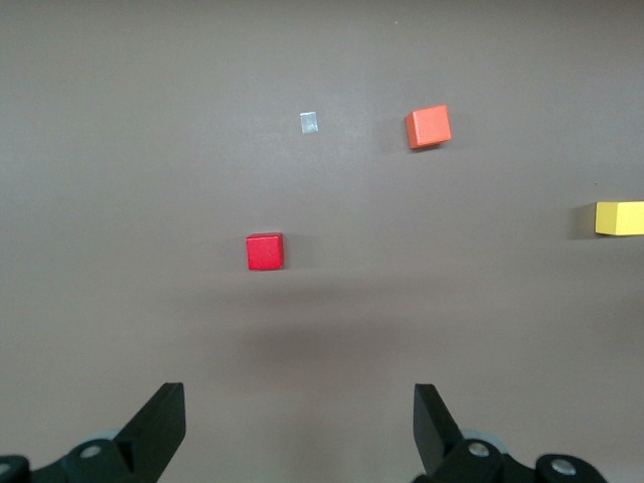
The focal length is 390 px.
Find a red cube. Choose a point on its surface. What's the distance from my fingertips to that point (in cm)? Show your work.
Where the fingertips would meet: at (300, 393), depth ~ 16.4 cm
Red cube: at (266, 251), depth ~ 56.8 cm
Ahead = object depth - fingertip depth = 56.8 - 16.4 = 40.4 cm
Right of the fingertips ~ -7.5 cm
Down from the fingertips ~ -5.5 cm
Straight-line distance = sqrt(ahead**2 + right**2 + down**2) = sqrt(40.4**2 + (-7.5)**2 + (-5.5)**2) = 41.5 cm
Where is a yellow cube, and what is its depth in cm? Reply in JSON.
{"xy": [619, 218], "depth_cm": 57.8}
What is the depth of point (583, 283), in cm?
63.7
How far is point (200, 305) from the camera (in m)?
0.628
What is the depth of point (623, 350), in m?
0.654
